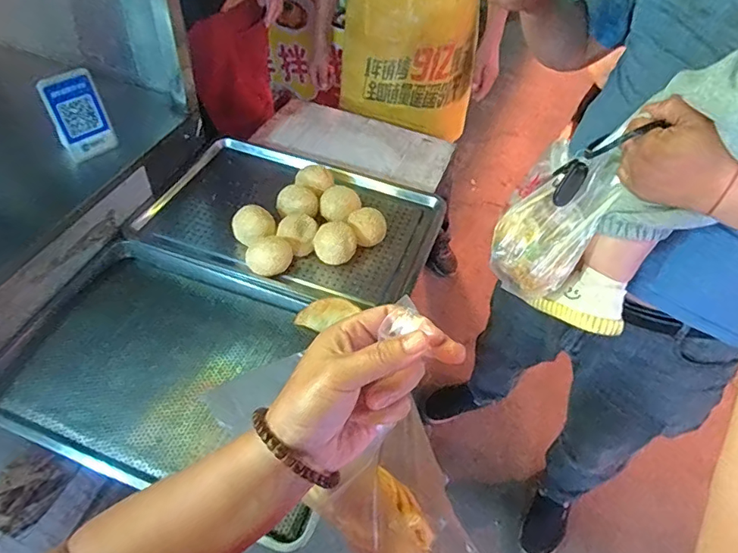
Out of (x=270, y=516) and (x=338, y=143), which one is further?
(x=338, y=143)

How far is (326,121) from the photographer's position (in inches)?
60.91

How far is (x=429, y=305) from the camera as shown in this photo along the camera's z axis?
2.17 m

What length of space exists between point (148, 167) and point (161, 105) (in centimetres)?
18.1

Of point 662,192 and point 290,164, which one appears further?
point 290,164

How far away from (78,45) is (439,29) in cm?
94.2

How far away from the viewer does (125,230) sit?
1058 mm

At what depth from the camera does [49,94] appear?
36.64 inches

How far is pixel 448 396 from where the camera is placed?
1.79 meters

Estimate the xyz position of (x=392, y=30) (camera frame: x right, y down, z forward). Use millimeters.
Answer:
(70, -724, 1471)

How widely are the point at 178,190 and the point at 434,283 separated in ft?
4.33

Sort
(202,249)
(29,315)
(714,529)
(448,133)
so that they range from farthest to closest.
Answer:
(448,133) > (202,249) > (29,315) > (714,529)

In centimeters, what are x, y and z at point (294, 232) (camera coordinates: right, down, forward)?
(-15.2, -8.9, 101.9)

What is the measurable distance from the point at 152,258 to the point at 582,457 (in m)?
1.01

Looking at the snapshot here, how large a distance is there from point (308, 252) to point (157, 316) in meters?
0.31

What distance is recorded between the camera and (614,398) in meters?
0.94

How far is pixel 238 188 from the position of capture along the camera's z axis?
1.15 metres

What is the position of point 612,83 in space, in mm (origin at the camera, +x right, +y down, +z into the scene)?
(376, -298, 772)

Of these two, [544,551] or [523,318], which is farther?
[544,551]

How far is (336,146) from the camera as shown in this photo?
1.45 m

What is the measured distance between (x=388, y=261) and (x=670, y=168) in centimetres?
57.5

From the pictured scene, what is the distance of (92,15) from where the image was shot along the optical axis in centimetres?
118.5

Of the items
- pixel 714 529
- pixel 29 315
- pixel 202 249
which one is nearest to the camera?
pixel 714 529
